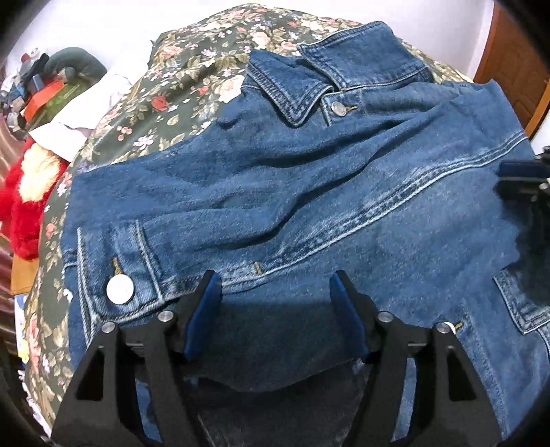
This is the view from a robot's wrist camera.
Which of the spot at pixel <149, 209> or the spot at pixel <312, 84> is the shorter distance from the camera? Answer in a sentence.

Between the spot at pixel <149, 209> and the spot at pixel <312, 84>, the lens is nearest to the spot at pixel <149, 209>.

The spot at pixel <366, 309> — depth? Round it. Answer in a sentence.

From the viewpoint of this photo, the spot at pixel <366, 309> is 3 in away.

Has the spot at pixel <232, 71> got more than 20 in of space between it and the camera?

Nope.

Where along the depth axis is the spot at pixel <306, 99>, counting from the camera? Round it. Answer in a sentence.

The range from the camera to the spot at pixel <306, 99> is 6 in.

